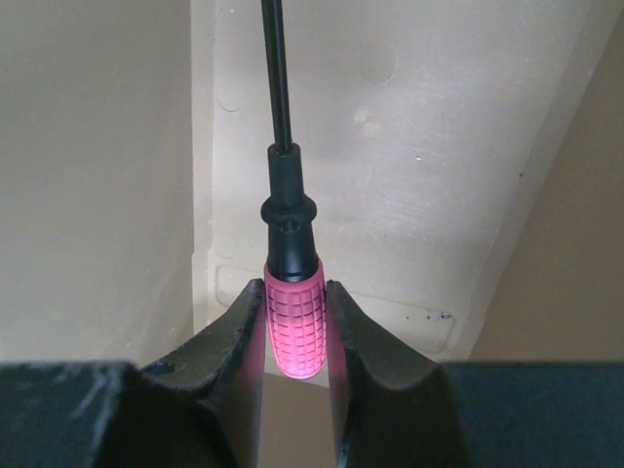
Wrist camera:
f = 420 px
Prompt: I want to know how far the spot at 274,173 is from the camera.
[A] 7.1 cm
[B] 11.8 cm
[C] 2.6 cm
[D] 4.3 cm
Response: B

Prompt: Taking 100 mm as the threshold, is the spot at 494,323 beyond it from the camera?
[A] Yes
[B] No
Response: A

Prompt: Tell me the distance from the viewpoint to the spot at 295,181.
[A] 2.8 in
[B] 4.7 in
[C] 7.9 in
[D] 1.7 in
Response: B

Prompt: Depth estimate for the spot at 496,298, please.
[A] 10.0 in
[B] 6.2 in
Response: A

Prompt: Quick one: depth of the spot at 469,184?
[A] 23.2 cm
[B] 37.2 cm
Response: A

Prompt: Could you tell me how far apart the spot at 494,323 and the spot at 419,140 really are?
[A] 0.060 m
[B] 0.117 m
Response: B

